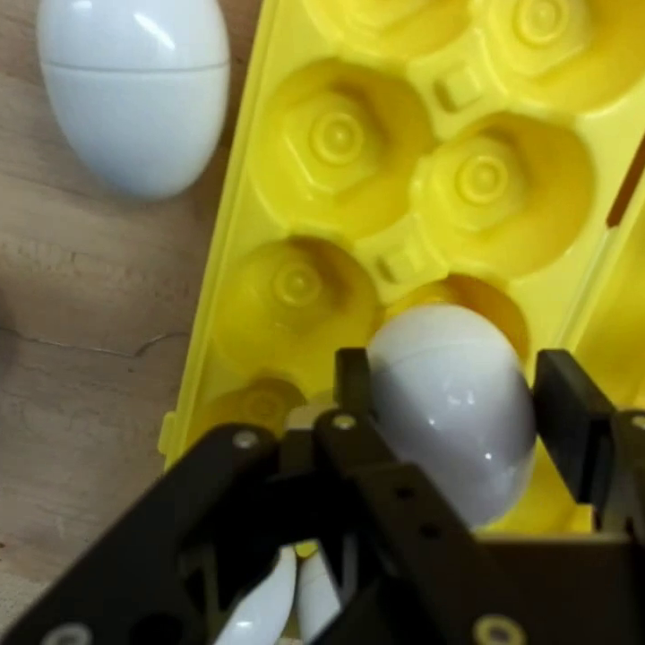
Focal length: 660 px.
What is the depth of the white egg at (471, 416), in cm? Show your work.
Physical span: about 5.1 cm
Edge pixels: (382, 327), (529, 474)
Span in pixels = sqrt((529 - 382)^2 + (474 - 327)^2) = 208 px
Distance from the camera = focal length * physical span / span in pixels = 660 * 5.1 / 208 = 16.2 cm
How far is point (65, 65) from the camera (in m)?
0.148
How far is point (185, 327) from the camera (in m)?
0.217
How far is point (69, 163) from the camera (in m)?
0.195
